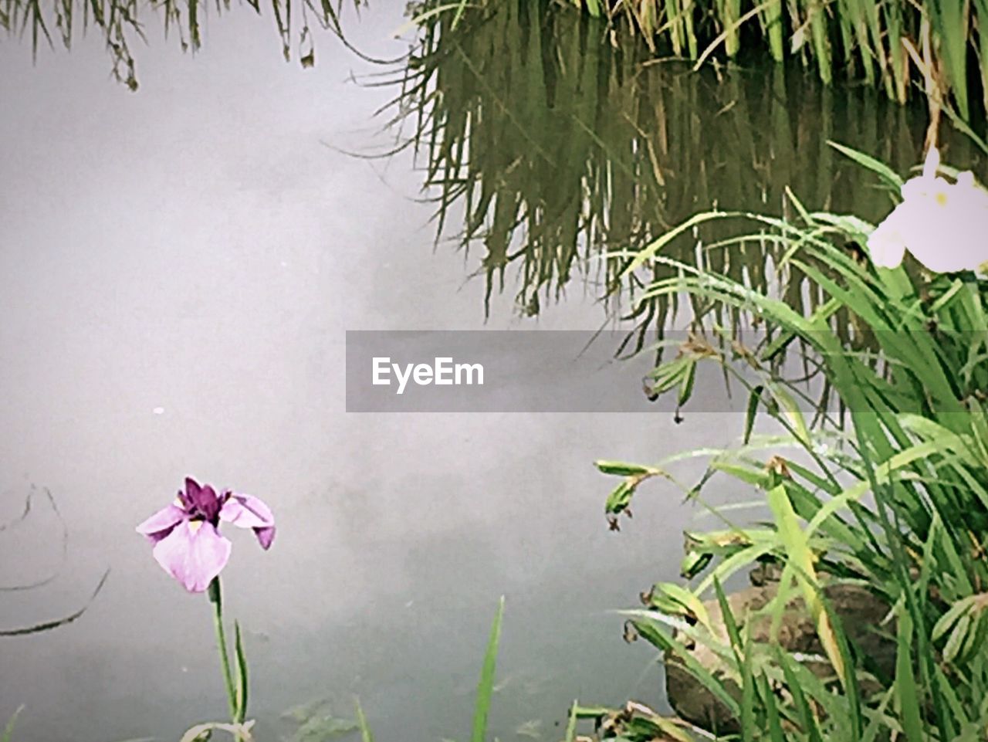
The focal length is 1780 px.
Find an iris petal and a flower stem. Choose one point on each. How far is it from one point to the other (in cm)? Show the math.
Iris petal: pixel (193, 554), depth ≈ 179.1 cm
Flower stem: pixel (222, 644), depth ≈ 175.8 cm
Difference across the image ≈ 9.2 cm
Depth difference = 179.1 - 175.8 = 3.3 cm
Distance = √(difference across the image² + depth difference²) = √(9.2² + 3.3²) = 9.8 cm
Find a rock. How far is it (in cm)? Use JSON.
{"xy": [790, 637], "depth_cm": 201.9}
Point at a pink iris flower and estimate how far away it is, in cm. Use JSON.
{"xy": [201, 533], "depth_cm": 180.1}
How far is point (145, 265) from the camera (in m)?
2.44
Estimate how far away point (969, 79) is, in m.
2.44
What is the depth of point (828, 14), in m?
2.61
